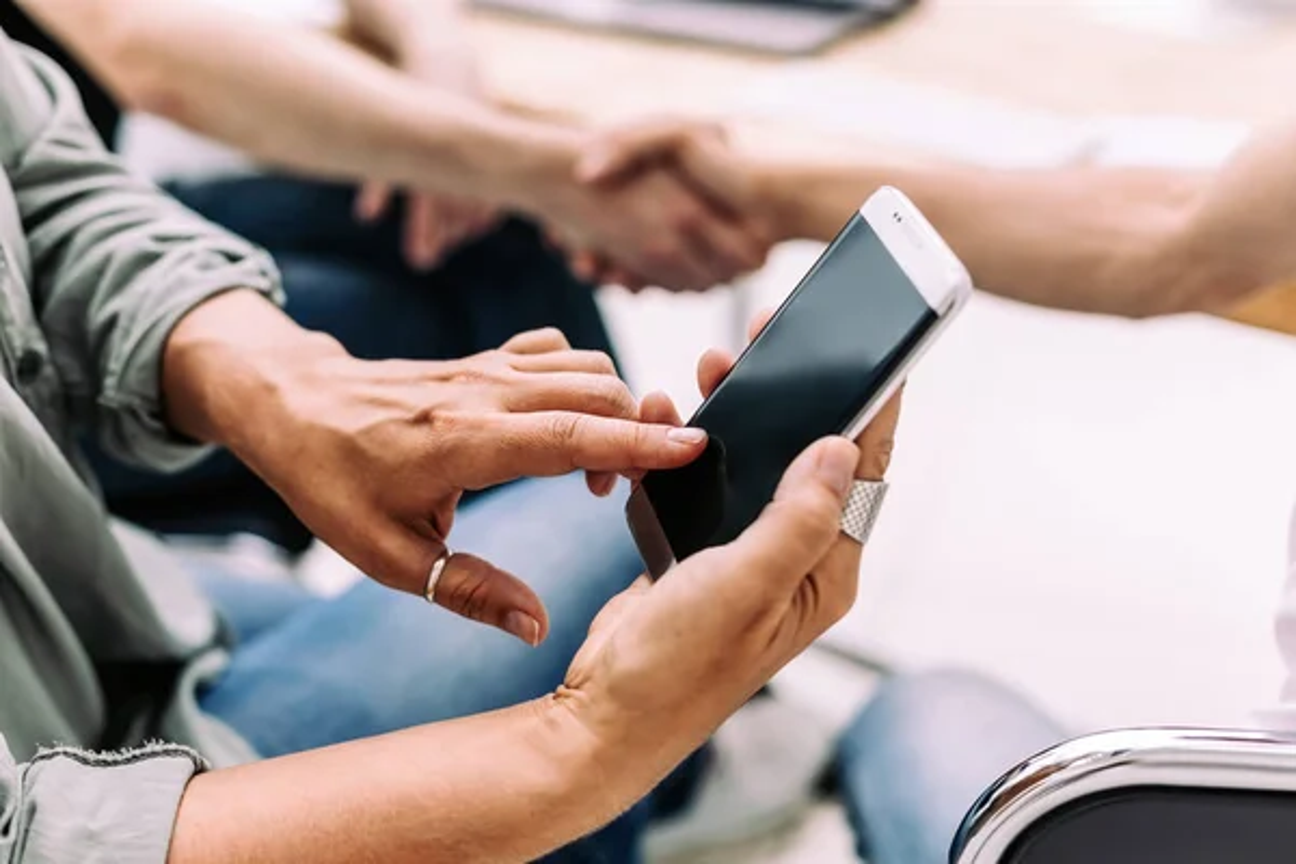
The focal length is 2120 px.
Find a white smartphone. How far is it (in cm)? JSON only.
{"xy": [808, 374], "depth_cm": 66.8}
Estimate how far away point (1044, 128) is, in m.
0.97
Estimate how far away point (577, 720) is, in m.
0.65
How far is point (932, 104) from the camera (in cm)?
100.1
